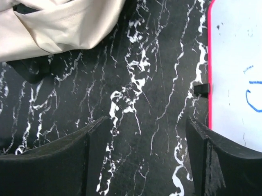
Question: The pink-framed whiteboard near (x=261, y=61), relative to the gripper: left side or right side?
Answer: Right.

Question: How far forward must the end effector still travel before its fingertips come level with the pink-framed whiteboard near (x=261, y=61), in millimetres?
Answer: 56 millimetres.

